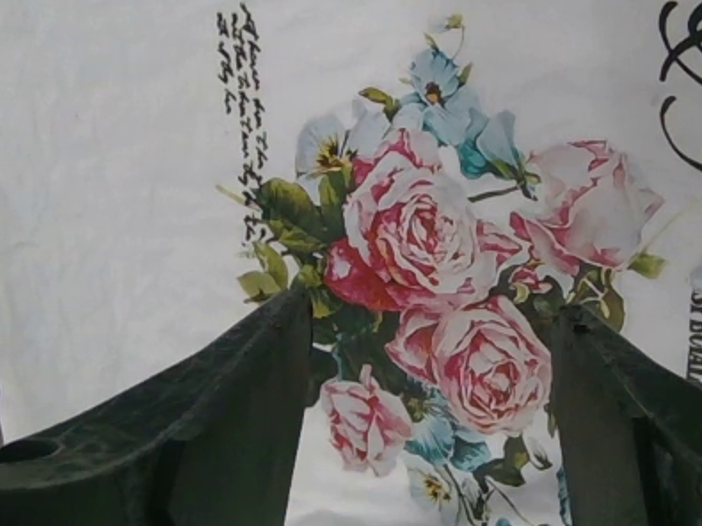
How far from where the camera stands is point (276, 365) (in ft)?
0.39

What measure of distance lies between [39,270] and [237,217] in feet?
0.60

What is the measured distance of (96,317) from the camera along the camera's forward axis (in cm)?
47.5

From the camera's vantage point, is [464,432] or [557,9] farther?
[464,432]

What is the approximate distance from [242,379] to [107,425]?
0.063ft

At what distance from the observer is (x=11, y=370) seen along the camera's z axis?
21.81 inches

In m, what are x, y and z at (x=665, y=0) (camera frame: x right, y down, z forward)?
(0.102, -0.085, 0.235)

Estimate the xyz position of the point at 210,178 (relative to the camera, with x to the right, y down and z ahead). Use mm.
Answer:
(-67, -42, 386)

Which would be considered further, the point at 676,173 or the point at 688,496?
the point at 676,173

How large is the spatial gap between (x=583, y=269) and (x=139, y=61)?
0.25m

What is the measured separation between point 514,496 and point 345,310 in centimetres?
10.8

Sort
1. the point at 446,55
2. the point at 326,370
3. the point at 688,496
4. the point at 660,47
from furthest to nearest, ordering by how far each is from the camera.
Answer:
1. the point at 326,370
2. the point at 446,55
3. the point at 660,47
4. the point at 688,496

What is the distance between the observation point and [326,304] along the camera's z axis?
357mm

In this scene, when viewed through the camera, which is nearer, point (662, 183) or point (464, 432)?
point (662, 183)

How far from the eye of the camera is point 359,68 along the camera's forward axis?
0.32 m

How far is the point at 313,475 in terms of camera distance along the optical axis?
39.5cm

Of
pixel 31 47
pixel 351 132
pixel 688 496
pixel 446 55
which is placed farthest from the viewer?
pixel 31 47

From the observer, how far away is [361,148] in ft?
1.06

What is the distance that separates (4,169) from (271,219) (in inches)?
8.69

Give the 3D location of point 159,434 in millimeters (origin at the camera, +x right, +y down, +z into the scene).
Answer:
(-19, 17, 82)

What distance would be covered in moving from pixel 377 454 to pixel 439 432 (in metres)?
0.04

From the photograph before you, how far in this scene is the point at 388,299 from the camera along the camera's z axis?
0.34m

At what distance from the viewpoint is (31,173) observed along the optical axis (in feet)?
1.57
